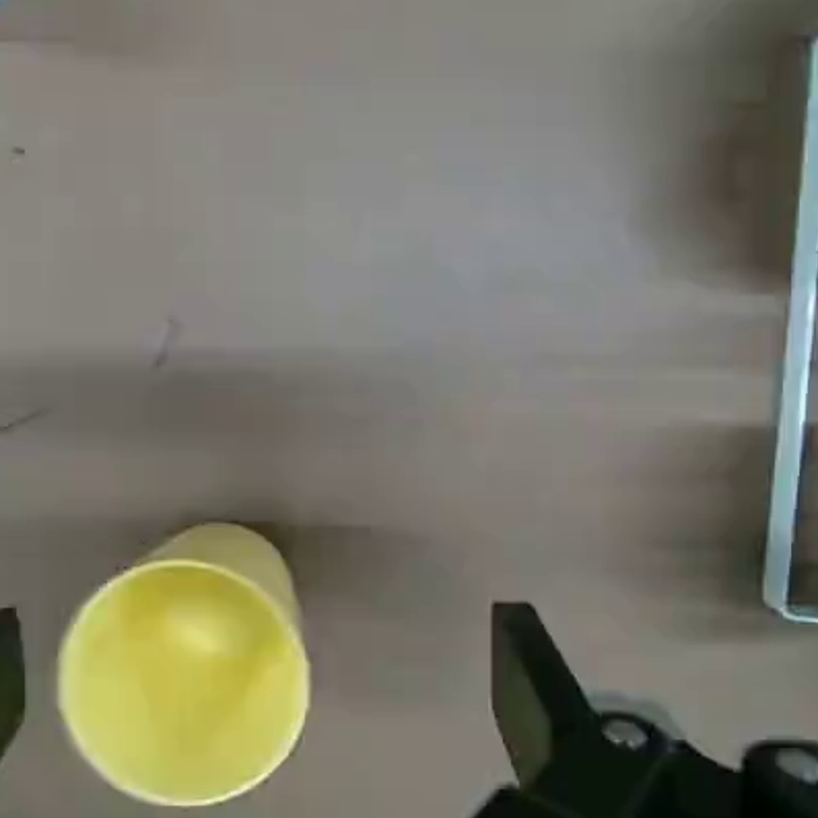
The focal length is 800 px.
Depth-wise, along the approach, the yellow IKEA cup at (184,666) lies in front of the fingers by 5.3 inches.
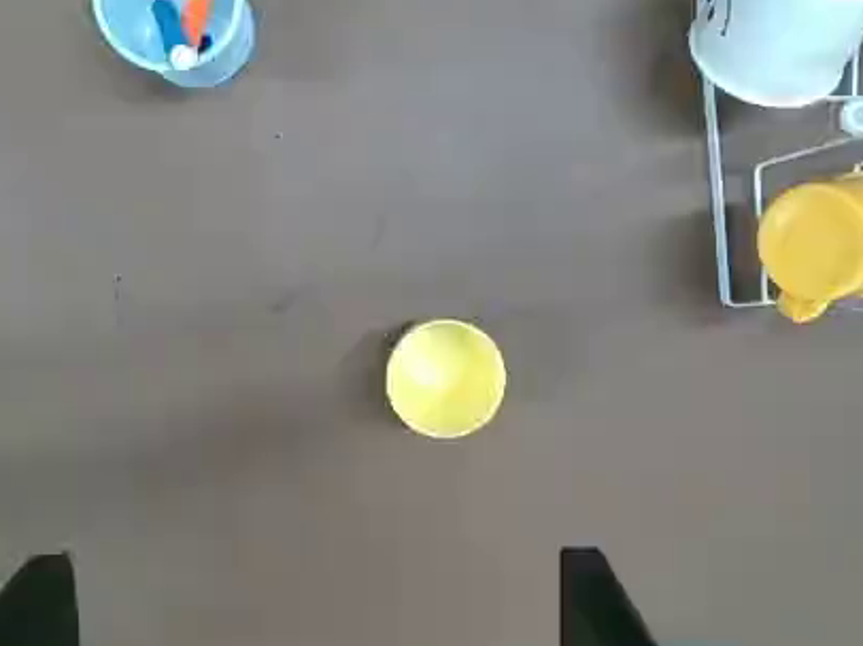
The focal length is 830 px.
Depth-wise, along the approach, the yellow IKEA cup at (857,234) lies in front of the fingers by 11.3 inches.
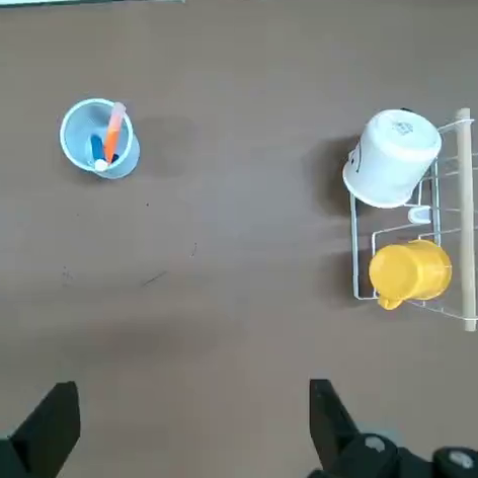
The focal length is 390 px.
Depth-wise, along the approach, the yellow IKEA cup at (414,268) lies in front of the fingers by 11.2 inches.
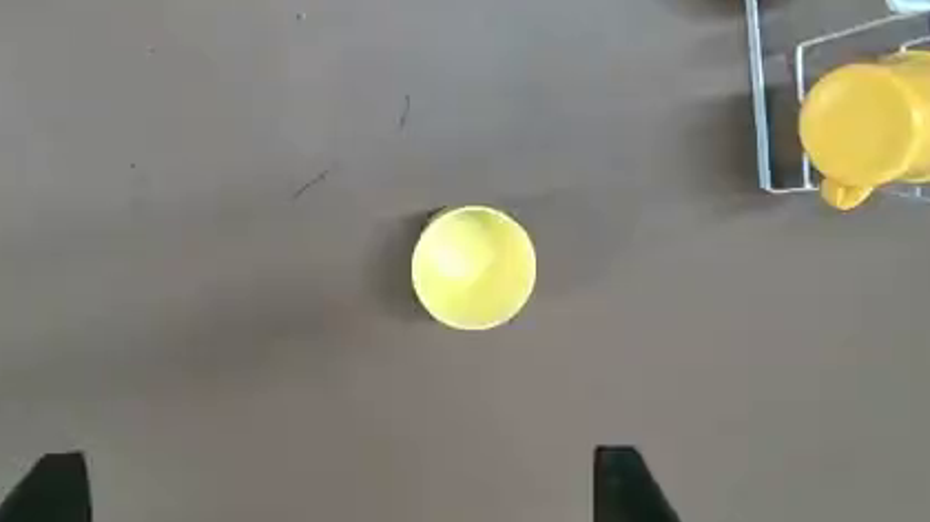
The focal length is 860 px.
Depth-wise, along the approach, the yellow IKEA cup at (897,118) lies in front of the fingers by 11.3 inches.
